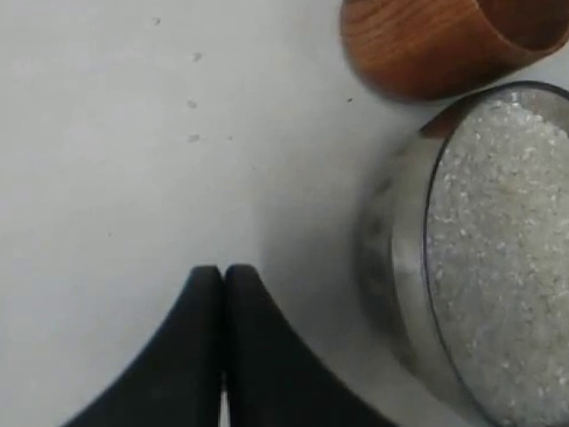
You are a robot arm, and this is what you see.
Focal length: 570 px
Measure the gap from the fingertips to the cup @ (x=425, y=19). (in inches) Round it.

6 inches, roughly.

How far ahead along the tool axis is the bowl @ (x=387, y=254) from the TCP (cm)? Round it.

8 centimetres ahead.

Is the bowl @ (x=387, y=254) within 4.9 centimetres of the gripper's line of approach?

No

